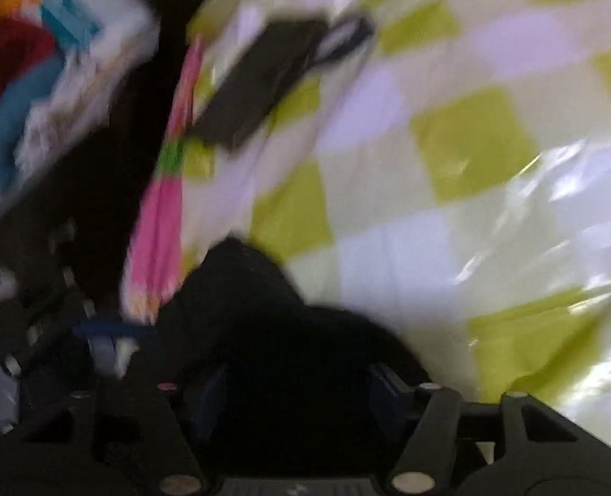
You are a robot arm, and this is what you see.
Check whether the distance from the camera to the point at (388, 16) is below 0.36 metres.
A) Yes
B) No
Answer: A) Yes
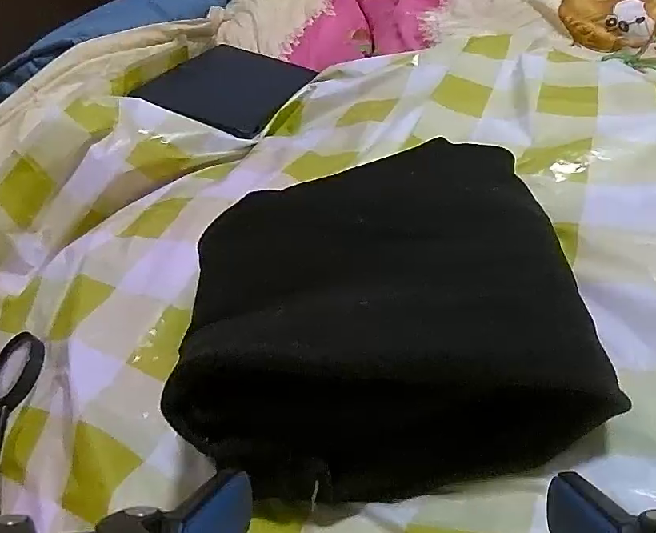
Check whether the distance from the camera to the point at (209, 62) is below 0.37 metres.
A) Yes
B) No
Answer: B) No
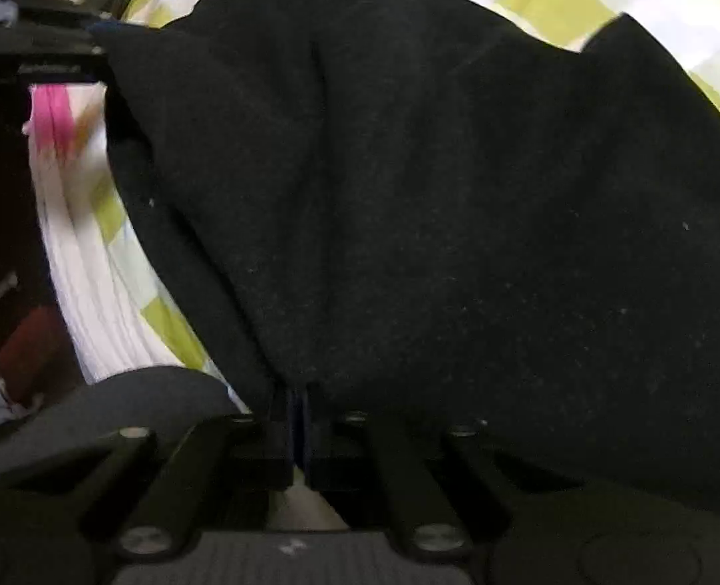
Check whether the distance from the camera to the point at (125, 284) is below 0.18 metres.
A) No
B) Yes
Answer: A) No
